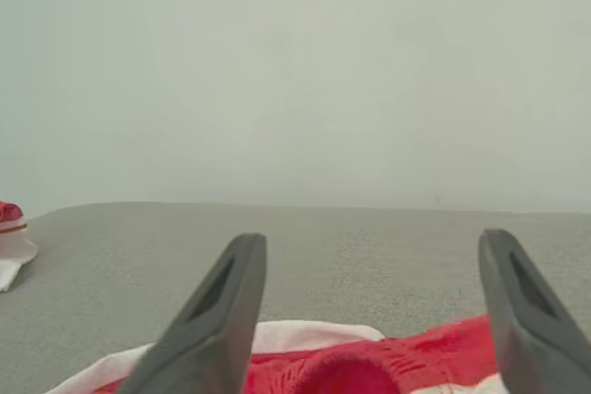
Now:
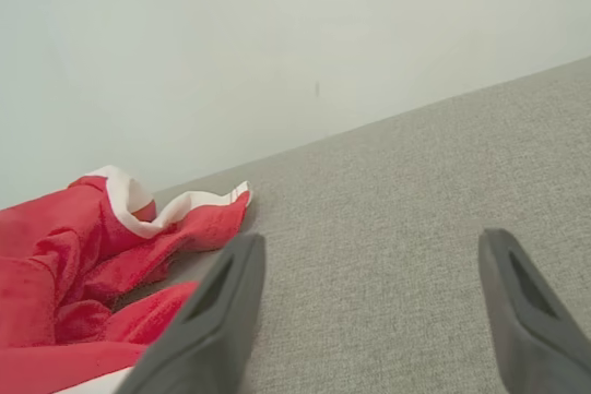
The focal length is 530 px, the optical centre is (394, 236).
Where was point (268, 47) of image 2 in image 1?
[512, 85]
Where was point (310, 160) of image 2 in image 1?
[549, 257]
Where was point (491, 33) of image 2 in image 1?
out of view
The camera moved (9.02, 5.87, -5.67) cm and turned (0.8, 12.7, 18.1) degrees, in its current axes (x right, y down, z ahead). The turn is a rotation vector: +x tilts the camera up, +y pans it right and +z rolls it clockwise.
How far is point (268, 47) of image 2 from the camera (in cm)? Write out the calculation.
Same point in image 1: (512, 85)
Lens distortion: small
With the camera's turn undone = (512, 85) rotated by (-0.8, -12.7, -18.1) degrees = (344, 85)
Disparity in x = 344 - 268 = 76 px
Pixels from centre = 344 - 394 = -50 px
Depth = (focal length * move right - pixels from centre * move ahead) / disparity = (530 * 9.02 - (-50) * (-5.67)) / 76 = (4780.6 - 283.5) / 76 = 4497.1 / 76 = 59.2 cm
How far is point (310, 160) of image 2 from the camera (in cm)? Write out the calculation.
Same point in image 1: (549, 257)
Lens distortion: small
With the camera's turn undone = (549, 257) rotated by (-0.8, -12.7, -18.1) degrees = (429, 234)
Disparity in x = 429 - 310 = 119 px
Pixels from centre = 429 - 394 = 35 px
Depth = (focal length * move right - pixels from centre * move ahead) / disparity = (530 * 9.02 - 35 * (-5.67)) / 119 = (4780.6 - (-198.45)) / 119 = 4979.05 / 119 = 41.8 cm
